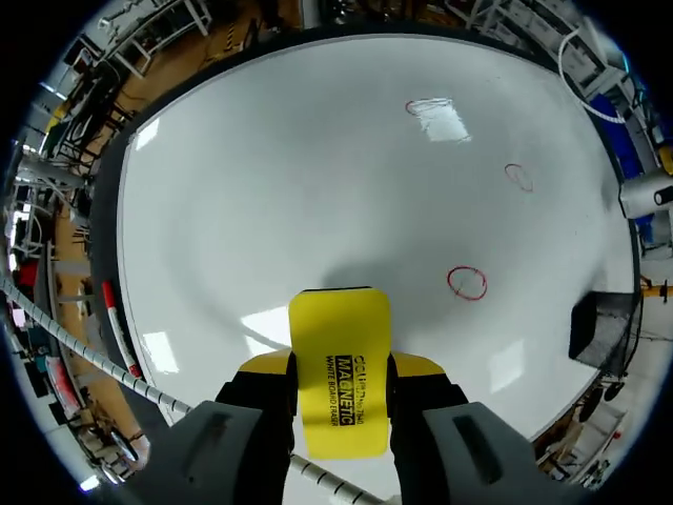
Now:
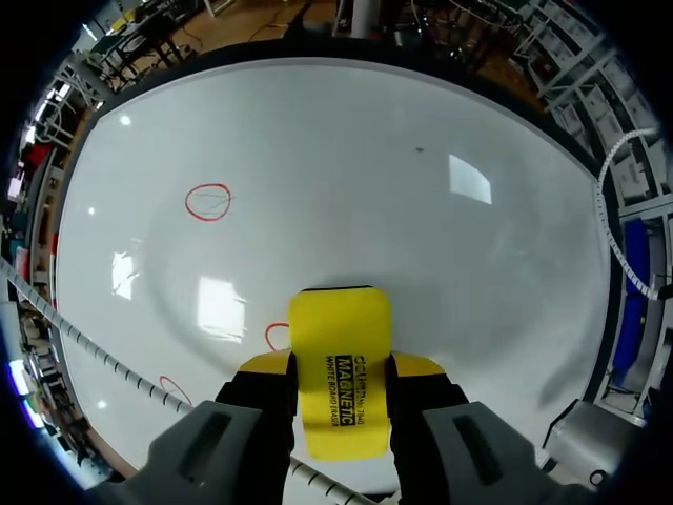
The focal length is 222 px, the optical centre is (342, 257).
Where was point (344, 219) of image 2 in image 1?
[496, 112]
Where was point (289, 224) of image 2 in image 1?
[480, 116]
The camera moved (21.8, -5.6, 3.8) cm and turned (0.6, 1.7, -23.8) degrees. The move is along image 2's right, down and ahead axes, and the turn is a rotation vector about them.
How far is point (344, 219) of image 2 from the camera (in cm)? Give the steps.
Same point in image 1: (496, 112)
Lens distortion: too large to triangulate
Estimated depth ≈ 13.2 cm
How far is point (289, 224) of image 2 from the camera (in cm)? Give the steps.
Same point in image 1: (480, 116)
Lens distortion: too large to triangulate
Estimated depth ≈ 13.1 cm
